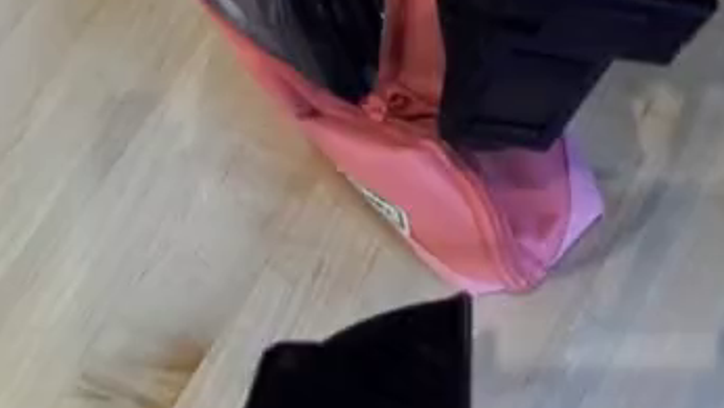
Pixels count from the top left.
* **distant one of the bag near (436,185), the point at (446,91):** the bag near (436,185)
* **distant one of the point at (195,68), the point at (281,11):** the point at (195,68)
* **distant one of the point at (547,178), the point at (319,197):** the point at (319,197)
* **line length the bag near (436,185) to the point at (406,178):** 1.2 cm
* **depth to the point at (406,178):** 29.1 cm
* **range to the point at (693,321):** 31.4 cm
